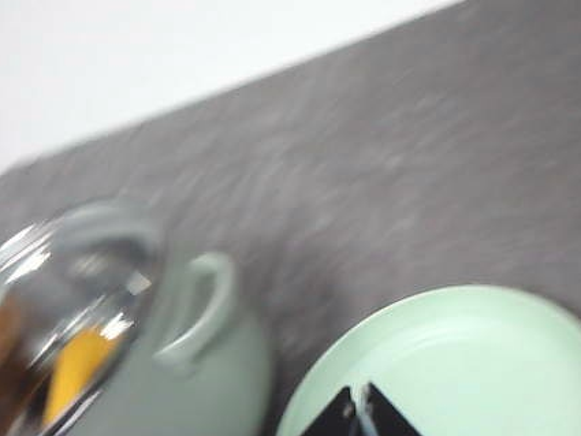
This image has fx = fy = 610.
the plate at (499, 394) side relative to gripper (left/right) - right
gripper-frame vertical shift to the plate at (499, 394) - down: 12cm
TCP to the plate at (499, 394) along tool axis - 19cm
